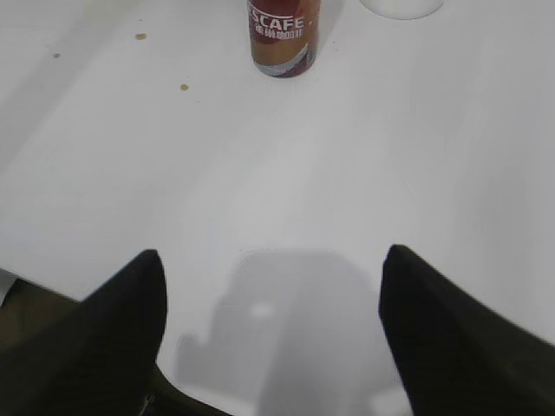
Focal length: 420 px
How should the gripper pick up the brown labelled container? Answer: Close the fingers gently around its sides and keep it upright as it is lifted.
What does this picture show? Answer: It shows a mostly bare white tabletop with a brown Nescafe container and a clear round object at the far edge, seen between two dark gripper fingers.
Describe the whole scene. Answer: A white, slightly shiny table fills most of the view, with a few small brown spots on its upper left part. At the top are the lower part of a brown Nescafe container and the rim or base of a clear round object, both cut off by the edge of the photo. Two dark, blurry gripper fingers reach in from the bottom, and a dark area lies beyond the table's edge at the lower left.
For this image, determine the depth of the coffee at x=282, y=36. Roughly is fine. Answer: ~15 in
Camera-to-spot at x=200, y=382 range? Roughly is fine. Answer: ~10 in
